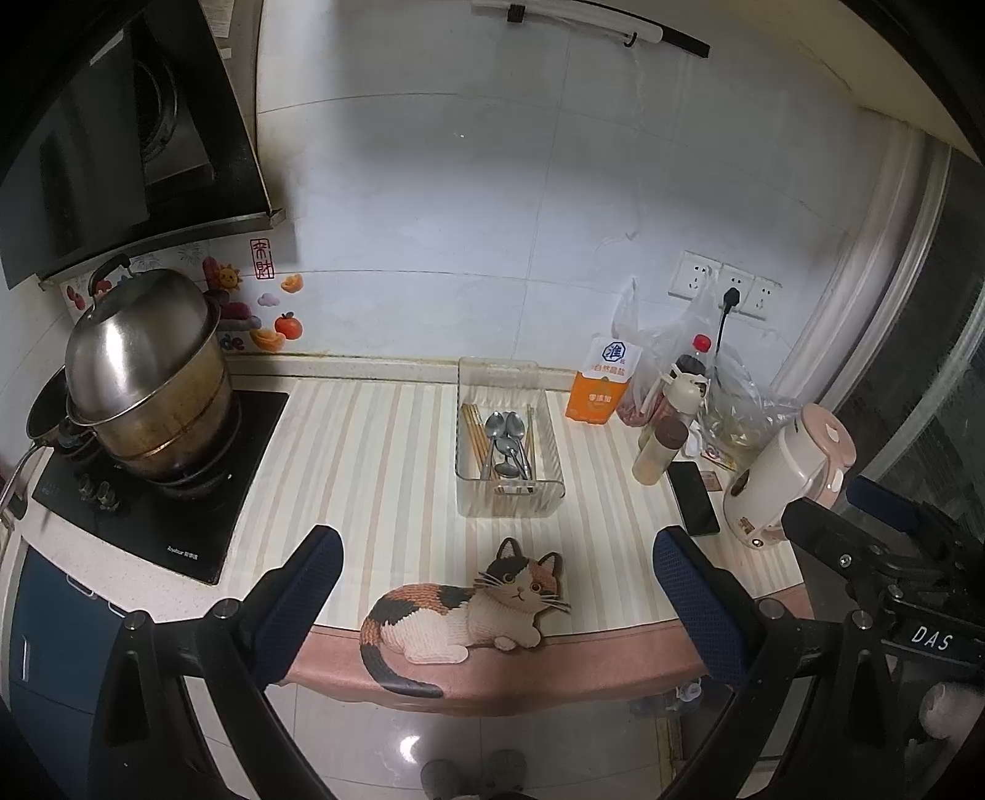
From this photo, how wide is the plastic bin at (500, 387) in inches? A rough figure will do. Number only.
7
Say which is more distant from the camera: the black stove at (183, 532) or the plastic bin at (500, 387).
plastic bin
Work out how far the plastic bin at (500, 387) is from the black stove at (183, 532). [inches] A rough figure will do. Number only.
25
